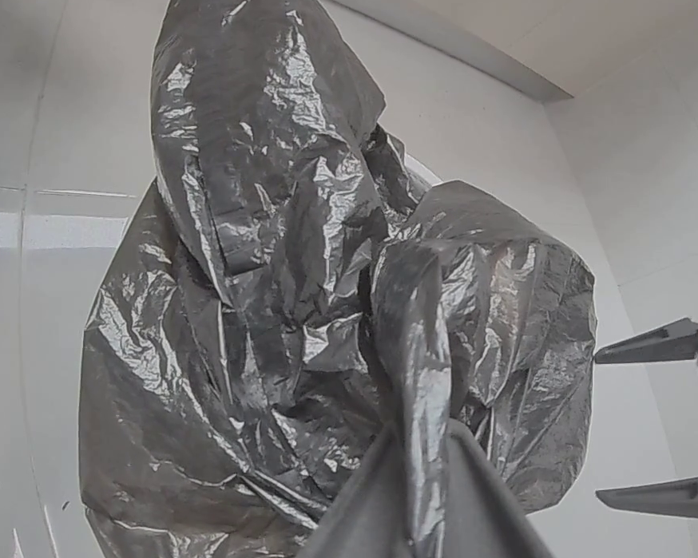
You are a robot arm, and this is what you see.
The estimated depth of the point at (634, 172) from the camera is 0.942 m.
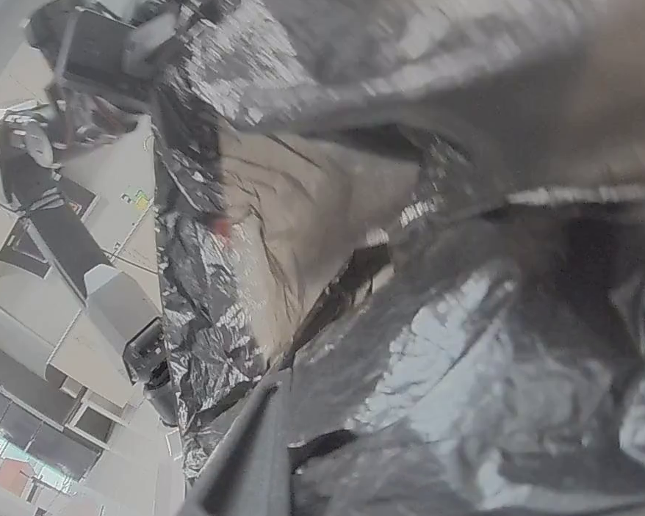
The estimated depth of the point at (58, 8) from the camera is 0.222 m.
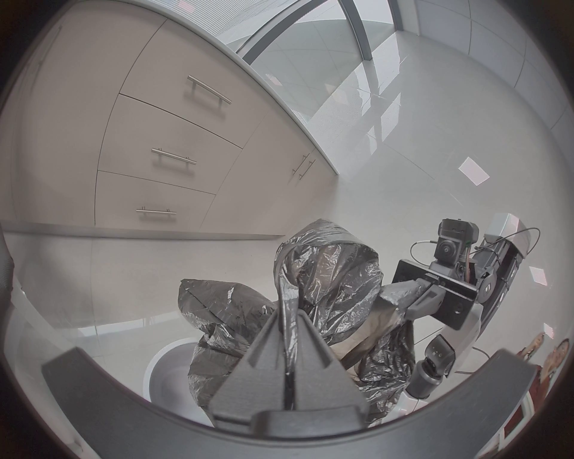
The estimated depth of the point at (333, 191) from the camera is 1.135 m.
